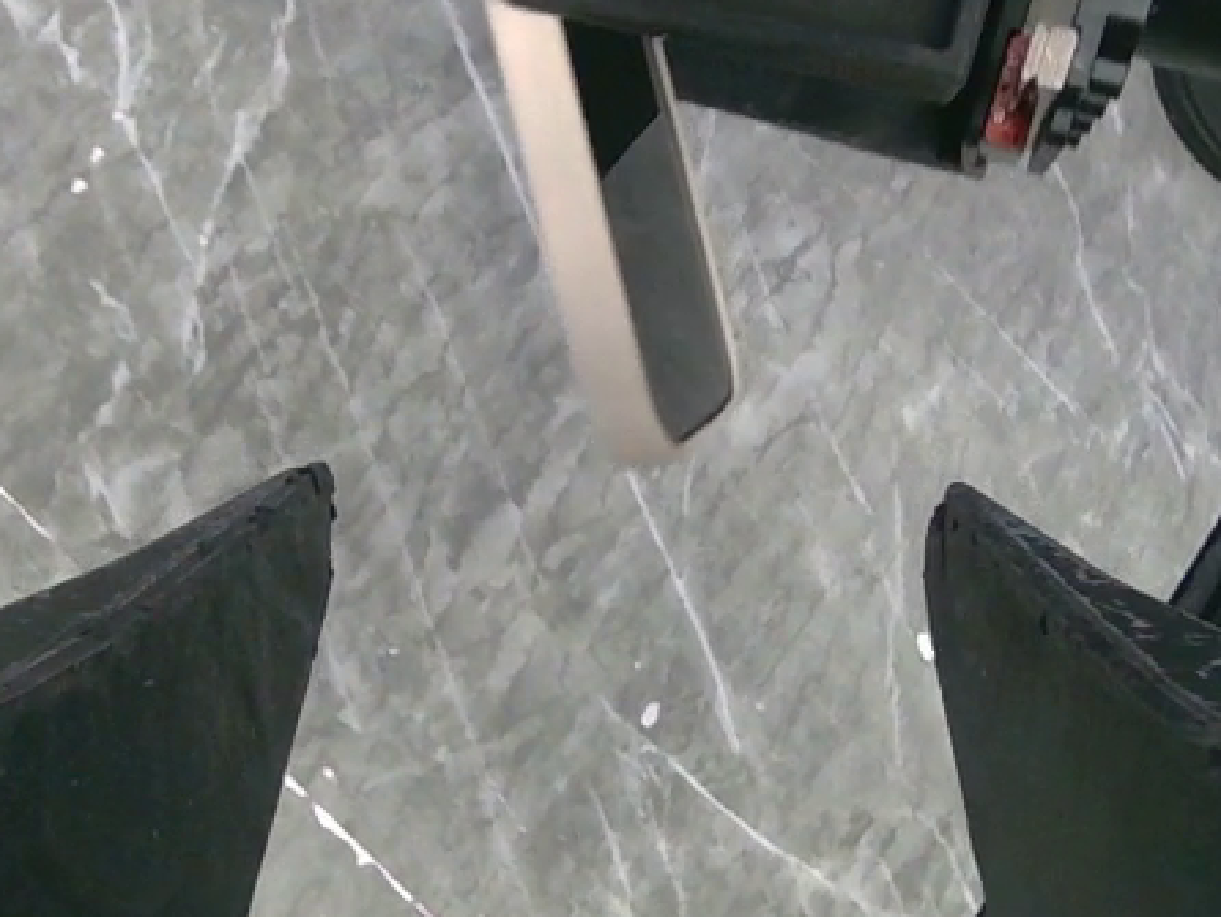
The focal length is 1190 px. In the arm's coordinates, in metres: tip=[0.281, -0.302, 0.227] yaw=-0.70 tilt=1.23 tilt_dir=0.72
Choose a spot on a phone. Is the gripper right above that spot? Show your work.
Phone: pixel (595, 108)
Where the gripper would land: (347, 630)
Error right in the picture ≈ 0.002 m
Error up in the picture ≈ 0.069 m
Picture right, in the arm's axes = (cos(yaw), sin(yaw)) = (cos(-0.70), sin(-0.70)) = (0.765, -0.644)
Picture up, in the arm's axes = (-sin(yaw), cos(yaw)) = (0.644, 0.765)
Move = error right * picture right + error up * picture up = 0.002 * (0.765, -0.644) + 0.069 * (0.644, 0.765) = (0.046, 0.051) m
Target = tip + move = (0.281, -0.302) + (0.046, 0.051) = (0.327, -0.251) m
Distance to move = sqrt(0.046^2 + 0.051^2) = 0.069 m
Lined up (within 0.02 m)? 0.069 >= 0.02, so no
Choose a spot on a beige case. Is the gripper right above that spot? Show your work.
Beige case: pixel (617, 368)
Where the gripper would land: (347, 630)
Error right in the picture ≈ 0.012 m
Error up in the picture ≈ 0.030 m
Picture right, in the arm's axes = (cos(yaw), sin(yaw)) = (cos(-0.70), sin(-0.70)) = (0.765, -0.644)
Picture up, in the arm's axes = (-sin(yaw), cos(yaw)) = (0.644, 0.765)
Move = error right * picture right + error up * picture up = 0.012 * (0.765, -0.644) + 0.030 * (0.644, 0.765) = (0.029, 0.015) m
Target = tip + move = (0.281, -0.302) + (0.029, 0.015) = (0.310, -0.287) m
Distance to move = sqrt(0.029^2 + 0.015^2) = 0.033 m
Lined up (within 0.02 m)? 0.033 >= 0.02, so no
